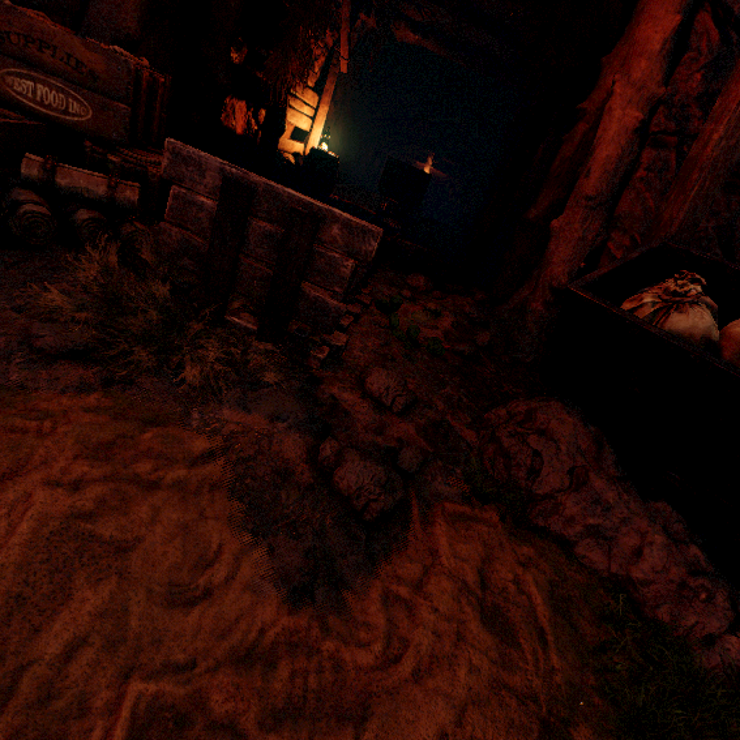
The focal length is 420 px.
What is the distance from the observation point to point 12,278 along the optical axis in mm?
2462

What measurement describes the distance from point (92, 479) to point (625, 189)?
15.6 ft

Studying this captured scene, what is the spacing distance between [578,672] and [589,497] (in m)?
0.81

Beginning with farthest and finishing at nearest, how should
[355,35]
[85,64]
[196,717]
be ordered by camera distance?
[355,35]
[85,64]
[196,717]

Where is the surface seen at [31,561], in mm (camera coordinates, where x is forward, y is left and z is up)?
(1310, 1047, -597)

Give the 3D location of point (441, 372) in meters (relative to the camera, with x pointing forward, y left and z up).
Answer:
(3.22, -0.56, -0.02)

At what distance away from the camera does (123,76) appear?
3.10m

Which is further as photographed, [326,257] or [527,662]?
[326,257]

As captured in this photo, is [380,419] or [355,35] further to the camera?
[355,35]

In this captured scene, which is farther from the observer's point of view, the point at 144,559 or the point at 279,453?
the point at 279,453

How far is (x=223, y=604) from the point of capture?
1.49m

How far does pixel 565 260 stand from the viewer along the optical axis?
391 centimetres

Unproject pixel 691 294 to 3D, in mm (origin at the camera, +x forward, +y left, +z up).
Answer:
(2193, -1716, 401)

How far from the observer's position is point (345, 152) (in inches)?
531

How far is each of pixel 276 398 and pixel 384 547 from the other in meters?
0.98

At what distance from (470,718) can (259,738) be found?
2.33 ft

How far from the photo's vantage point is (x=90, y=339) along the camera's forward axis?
78.5 inches

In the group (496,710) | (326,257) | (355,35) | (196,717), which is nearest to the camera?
(196,717)

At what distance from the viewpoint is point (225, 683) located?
129 centimetres

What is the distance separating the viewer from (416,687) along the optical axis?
146cm

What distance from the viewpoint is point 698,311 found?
2174mm

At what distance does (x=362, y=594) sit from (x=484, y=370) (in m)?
2.30

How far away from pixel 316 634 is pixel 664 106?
207 inches
